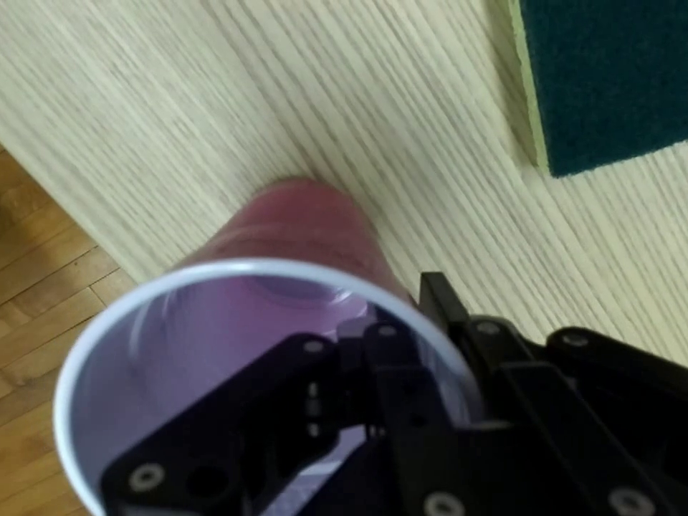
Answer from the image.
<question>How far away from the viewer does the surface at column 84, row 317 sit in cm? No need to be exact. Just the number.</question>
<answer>103</answer>
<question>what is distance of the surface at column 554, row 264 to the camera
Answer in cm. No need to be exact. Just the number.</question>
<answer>23</answer>
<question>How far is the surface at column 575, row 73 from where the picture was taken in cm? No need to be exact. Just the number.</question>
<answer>18</answer>
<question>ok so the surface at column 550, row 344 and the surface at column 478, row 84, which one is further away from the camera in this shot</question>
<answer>surface at column 478, row 84</answer>
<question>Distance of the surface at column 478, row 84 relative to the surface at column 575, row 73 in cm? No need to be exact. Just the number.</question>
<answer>3</answer>
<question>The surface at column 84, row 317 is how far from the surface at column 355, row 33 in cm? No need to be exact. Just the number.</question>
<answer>101</answer>
